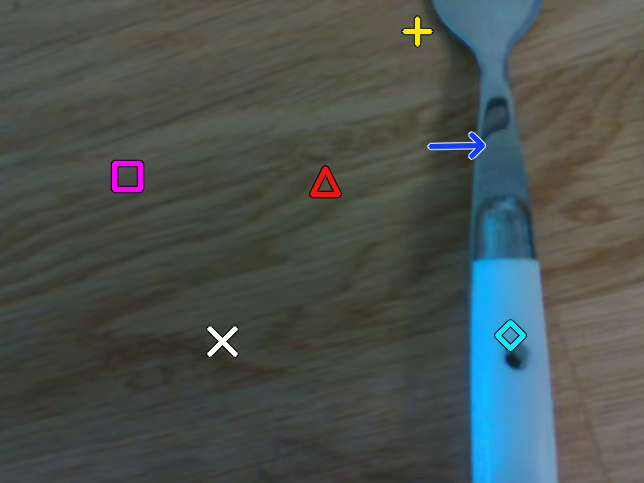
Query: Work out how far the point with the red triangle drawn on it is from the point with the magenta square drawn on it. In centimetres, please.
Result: 4.6
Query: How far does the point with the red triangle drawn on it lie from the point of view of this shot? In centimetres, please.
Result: 16.7
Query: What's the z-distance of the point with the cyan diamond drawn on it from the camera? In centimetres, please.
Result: 14.6
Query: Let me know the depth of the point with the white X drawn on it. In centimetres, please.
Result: 16.1
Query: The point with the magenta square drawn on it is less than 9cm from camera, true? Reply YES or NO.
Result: NO.
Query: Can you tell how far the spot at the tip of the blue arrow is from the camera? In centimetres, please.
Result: 16.0
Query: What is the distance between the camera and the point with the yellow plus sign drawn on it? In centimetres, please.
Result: 17.3
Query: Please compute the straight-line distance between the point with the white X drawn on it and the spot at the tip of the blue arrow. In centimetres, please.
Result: 7.2
